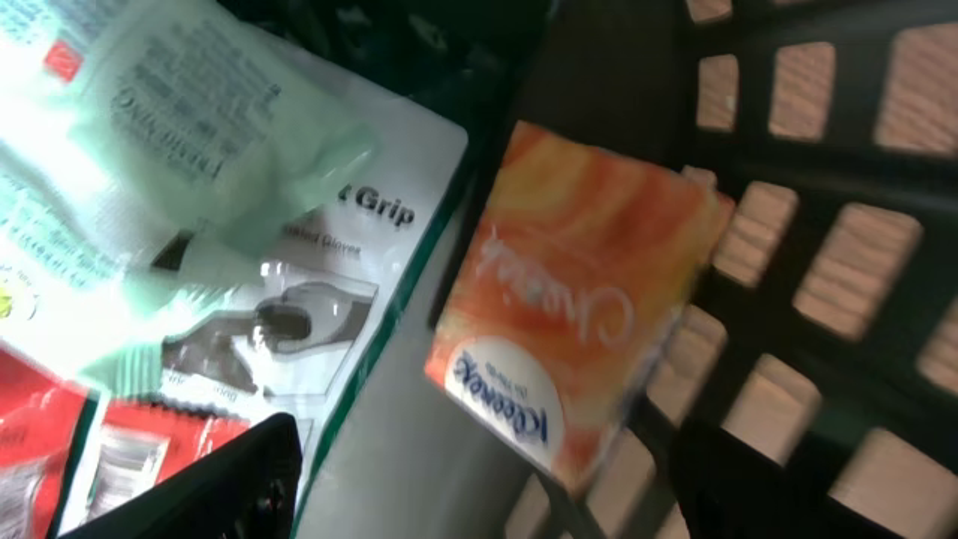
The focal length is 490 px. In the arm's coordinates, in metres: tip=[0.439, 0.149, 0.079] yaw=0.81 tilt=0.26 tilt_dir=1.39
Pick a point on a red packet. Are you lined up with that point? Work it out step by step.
Red packet: at (41, 403)
Going straight down, the gripper lands at: (451, 363)
Gap right in the image ≈ -0.089 m
Gap up in the image ≈ 0.001 m
Image right, in the arm's axes = (cos(yaw), sin(yaw)) = (cos(0.81), sin(0.81)) = (0.689, 0.724)
Image up, in the arm's axes = (-sin(yaw), cos(yaw)) = (-0.724, 0.689)
Move = gap right · image right + gap up · image up = -0.089 · (0.689, 0.724) + 0.001 · (-0.724, 0.689) = (-0.062, -0.064) m
Target = tip + move = (0.439, 0.149) + (-0.062, -0.064) = (0.377, 0.085) m
Distance to move = √((-0.062)² + (-0.064)²) = 0.089 m
Lined up (within 0.02 m)? 0.089 ≥ 0.02, so no
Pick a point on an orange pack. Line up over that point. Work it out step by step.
Orange pack: at (600, 229)
Going straight down, the gripper lands at: (451, 363)
Gap right in the image ≈ 0.030 m
Gap up in the image ≈ 0.037 m
Image right, in the arm's axes = (cos(yaw), sin(yaw)) = (cos(0.81), sin(0.81)) = (0.689, 0.724)
Image up, in the arm's axes = (-sin(yaw), cos(yaw)) = (-0.724, 0.689)
Move = gap right · image right + gap up · image up = 0.030 · (0.689, 0.724) + 0.037 · (-0.724, 0.689) = (-0.006, 0.047) m
Target = tip + move = (0.439, 0.149) + (-0.006, 0.047) = (0.433, 0.196) m
Distance to move = √((-0.006)² + 0.047²) = 0.047 m
Lined up before moving (within 0.02 m)? 0.047 ≥ 0.02, so no
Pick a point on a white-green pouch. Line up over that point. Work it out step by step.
White-green pouch: at (177, 135)
Going straight down, the gripper lands at: (451, 363)
Gap right in the image ≈ -0.052 m
Gap up in the image ≈ 0.056 m
Image right, in the arm's axes = (cos(yaw), sin(yaw)) = (cos(0.81), sin(0.81)) = (0.689, 0.724)
Image up, in the arm's axes = (-sin(yaw), cos(yaw)) = (-0.724, 0.689)
Move = gap right · image right + gap up · image up = -0.052 · (0.689, 0.724) + 0.056 · (-0.724, 0.689) = (-0.076, 0.001) m
Target = tip + move = (0.439, 0.149) + (-0.076, 0.001) = (0.363, 0.150) m
Distance to move = √((-0.076)² + 0.001²) = 0.076 m
Lined up before moving (within 0.02 m)? 0.076 ≥ 0.02, so no
